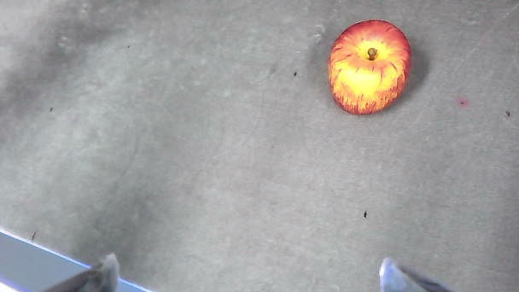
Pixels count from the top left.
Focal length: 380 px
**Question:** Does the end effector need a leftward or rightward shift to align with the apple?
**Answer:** right

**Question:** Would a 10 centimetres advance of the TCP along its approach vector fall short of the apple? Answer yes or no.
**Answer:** Yes.

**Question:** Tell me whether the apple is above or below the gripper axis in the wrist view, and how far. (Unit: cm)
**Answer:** 6.4 up

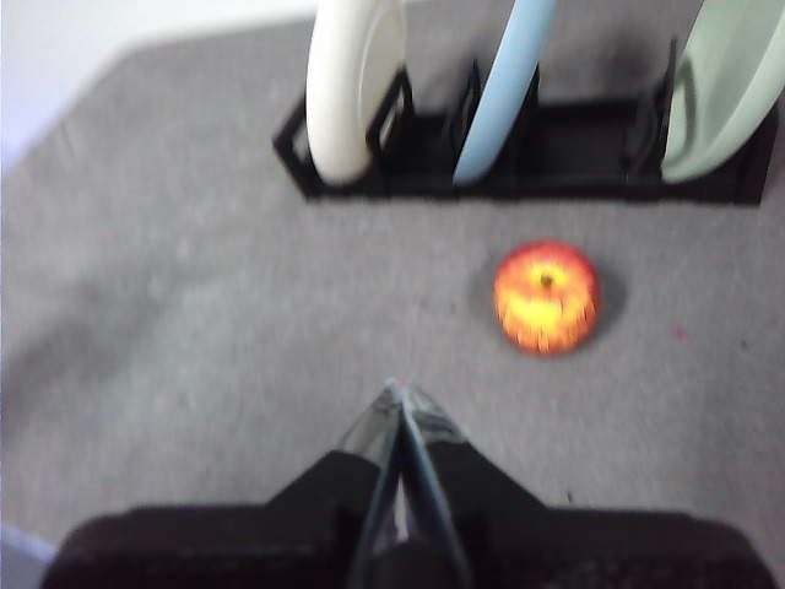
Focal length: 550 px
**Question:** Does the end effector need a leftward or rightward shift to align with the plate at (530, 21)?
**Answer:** right

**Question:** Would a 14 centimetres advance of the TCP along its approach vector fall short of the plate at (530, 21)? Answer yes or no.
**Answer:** Yes.

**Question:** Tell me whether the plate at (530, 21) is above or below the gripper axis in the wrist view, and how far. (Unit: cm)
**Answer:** 10.4 up

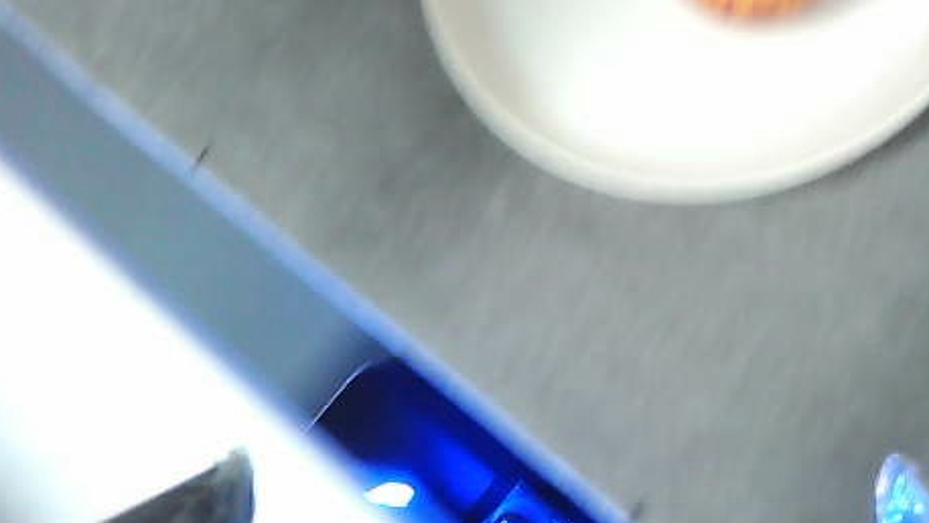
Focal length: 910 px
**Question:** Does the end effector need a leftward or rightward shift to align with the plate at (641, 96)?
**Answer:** right

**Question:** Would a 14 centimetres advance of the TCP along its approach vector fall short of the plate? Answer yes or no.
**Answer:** Yes.

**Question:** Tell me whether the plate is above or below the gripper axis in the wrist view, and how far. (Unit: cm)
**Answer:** 2.4 up

